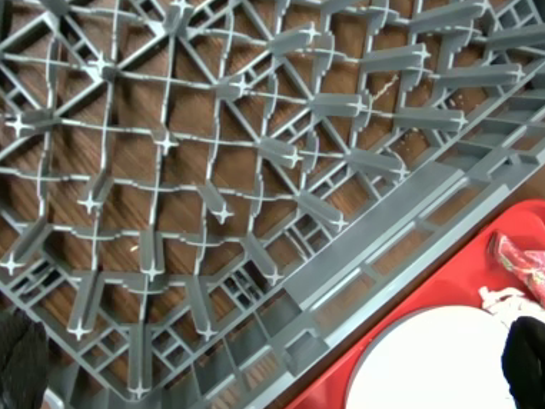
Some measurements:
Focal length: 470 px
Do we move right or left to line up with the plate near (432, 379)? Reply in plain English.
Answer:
Hmm, right.
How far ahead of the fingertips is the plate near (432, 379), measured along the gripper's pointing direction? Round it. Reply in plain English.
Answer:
Looks like 24 cm.
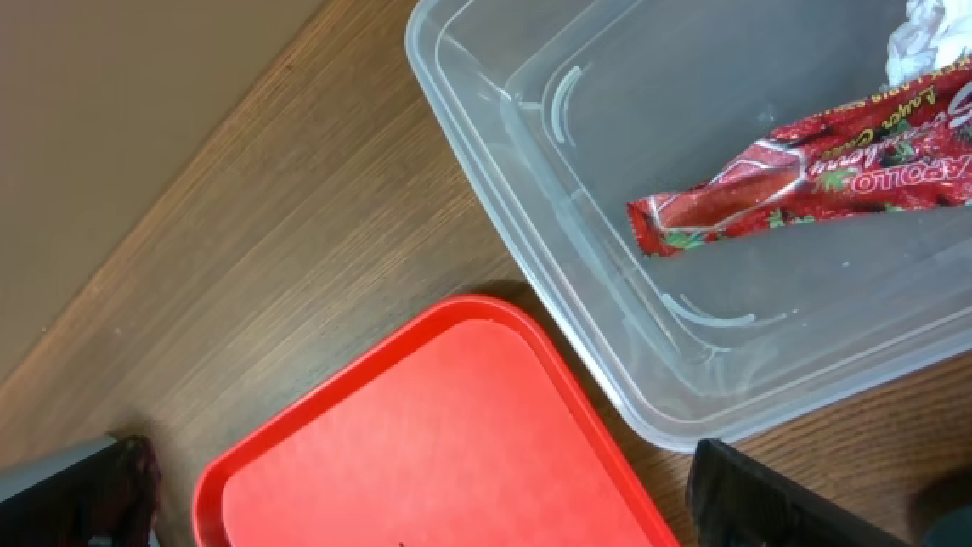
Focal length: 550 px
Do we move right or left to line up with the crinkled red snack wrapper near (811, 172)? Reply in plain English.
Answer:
Hmm, right.
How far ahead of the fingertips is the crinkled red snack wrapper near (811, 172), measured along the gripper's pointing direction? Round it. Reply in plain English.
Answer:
Looks like 14 cm.
